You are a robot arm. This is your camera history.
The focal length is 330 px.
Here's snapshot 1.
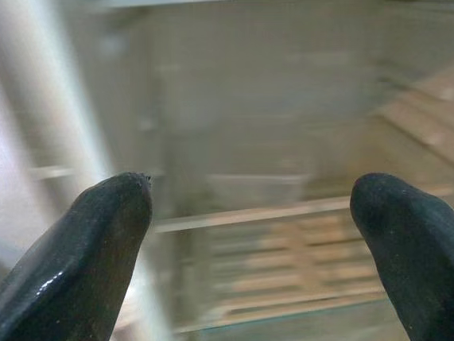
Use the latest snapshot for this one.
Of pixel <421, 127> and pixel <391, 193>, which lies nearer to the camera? pixel <391, 193>
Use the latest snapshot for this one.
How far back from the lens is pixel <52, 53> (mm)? 172
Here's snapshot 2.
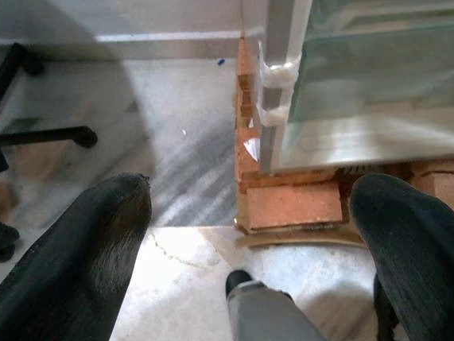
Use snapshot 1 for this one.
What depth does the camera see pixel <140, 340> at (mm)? 292
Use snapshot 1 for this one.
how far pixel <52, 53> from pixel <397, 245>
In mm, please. 183
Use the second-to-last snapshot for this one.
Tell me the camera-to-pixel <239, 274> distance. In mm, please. 455
